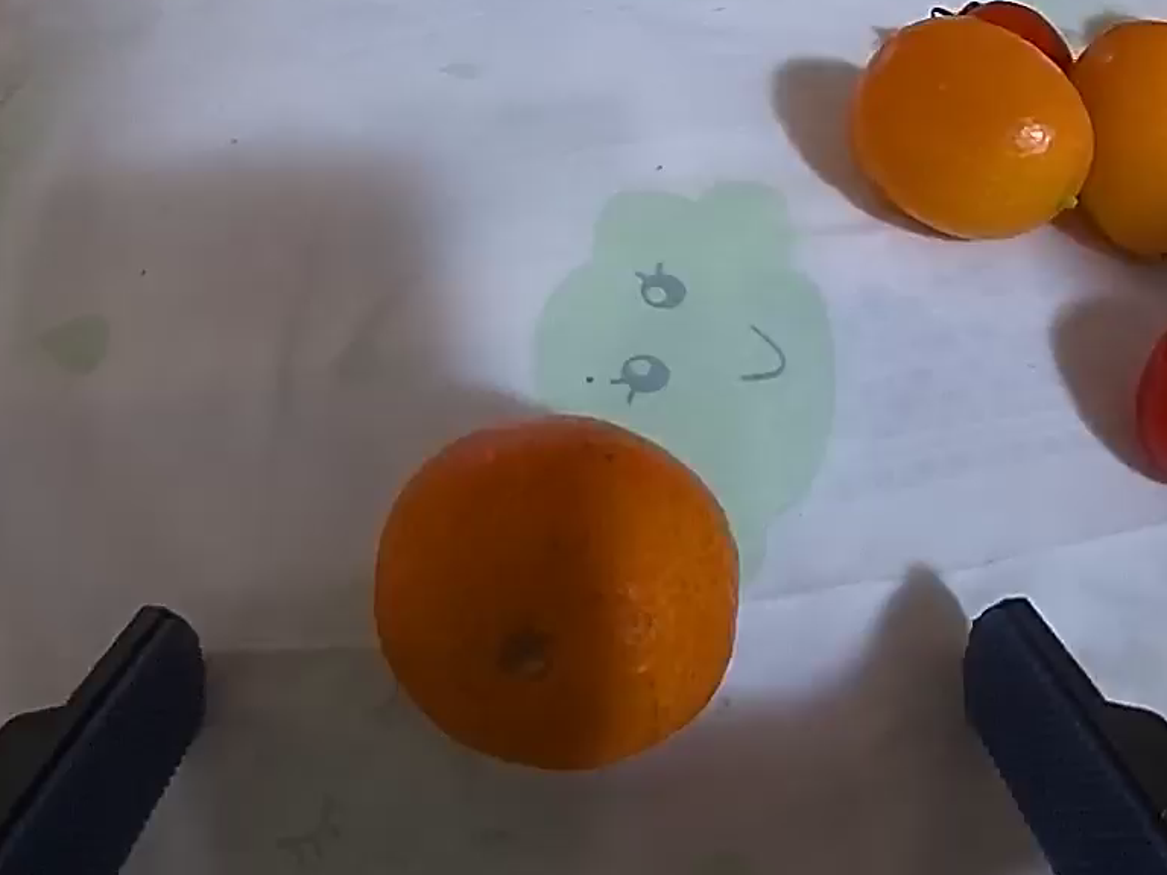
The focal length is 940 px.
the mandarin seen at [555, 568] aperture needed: 3.7 cm.
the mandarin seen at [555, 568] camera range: 8.6 cm.
